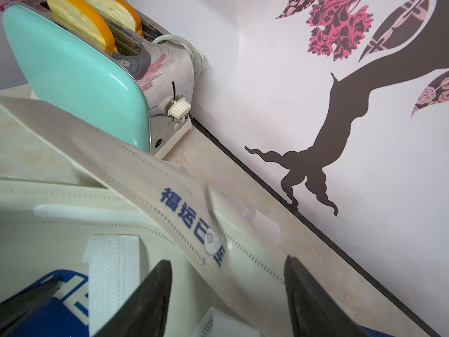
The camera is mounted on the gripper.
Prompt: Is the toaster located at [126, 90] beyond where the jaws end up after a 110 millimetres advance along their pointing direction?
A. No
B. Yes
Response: B

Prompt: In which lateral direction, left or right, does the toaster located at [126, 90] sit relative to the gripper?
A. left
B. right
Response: A

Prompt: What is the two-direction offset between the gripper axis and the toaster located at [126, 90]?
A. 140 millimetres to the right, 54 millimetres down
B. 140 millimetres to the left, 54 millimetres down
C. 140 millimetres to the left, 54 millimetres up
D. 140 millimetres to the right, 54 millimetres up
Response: C

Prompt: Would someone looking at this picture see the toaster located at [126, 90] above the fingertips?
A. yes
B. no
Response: A

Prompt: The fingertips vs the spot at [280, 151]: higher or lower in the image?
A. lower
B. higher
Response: A

